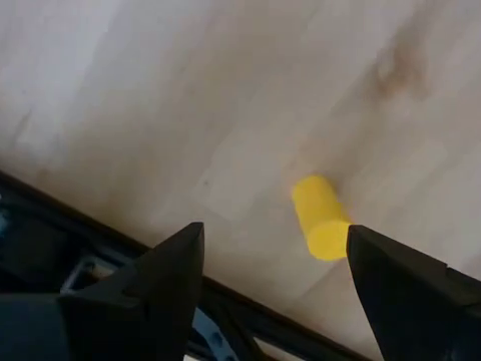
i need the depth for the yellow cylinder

7.7 in

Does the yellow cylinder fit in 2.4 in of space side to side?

yes

